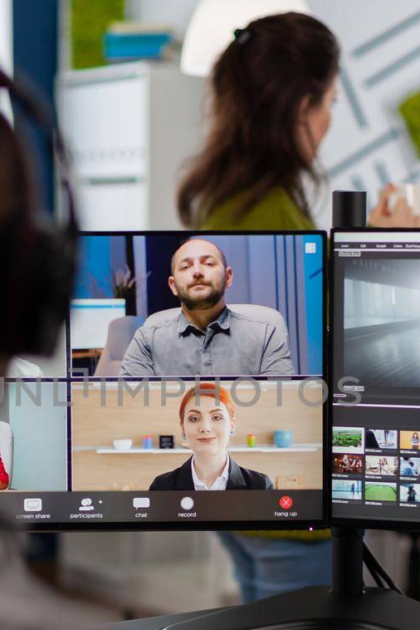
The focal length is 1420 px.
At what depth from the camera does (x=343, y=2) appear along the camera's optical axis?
4.33 meters

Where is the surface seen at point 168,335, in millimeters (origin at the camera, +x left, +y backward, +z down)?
(47, -1629, 23)

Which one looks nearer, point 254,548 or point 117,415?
point 117,415

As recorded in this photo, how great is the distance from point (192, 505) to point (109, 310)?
0.81ft

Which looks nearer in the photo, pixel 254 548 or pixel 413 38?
pixel 254 548

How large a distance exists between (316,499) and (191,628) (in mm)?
213

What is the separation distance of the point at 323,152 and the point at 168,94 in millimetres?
672

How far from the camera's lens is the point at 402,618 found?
164 cm

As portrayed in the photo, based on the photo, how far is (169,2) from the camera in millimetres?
5171

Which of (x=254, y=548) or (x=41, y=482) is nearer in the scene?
(x=41, y=482)

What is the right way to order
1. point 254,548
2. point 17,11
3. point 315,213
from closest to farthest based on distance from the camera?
point 254,548 < point 315,213 < point 17,11

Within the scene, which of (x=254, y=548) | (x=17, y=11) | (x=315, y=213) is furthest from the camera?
(x=17, y=11)

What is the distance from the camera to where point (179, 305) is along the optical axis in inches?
64.3

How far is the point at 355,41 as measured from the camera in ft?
14.3

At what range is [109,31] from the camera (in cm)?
493

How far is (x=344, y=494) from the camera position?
1.67m

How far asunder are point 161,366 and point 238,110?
0.93 meters

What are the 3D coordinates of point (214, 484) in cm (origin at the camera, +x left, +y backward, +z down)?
(-1, -165, 20)

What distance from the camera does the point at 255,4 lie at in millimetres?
3475

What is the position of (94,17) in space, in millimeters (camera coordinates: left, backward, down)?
(426, -5255, -1087)

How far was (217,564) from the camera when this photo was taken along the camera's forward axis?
449cm

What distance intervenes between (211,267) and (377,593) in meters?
0.47

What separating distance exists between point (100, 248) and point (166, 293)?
0.30 ft
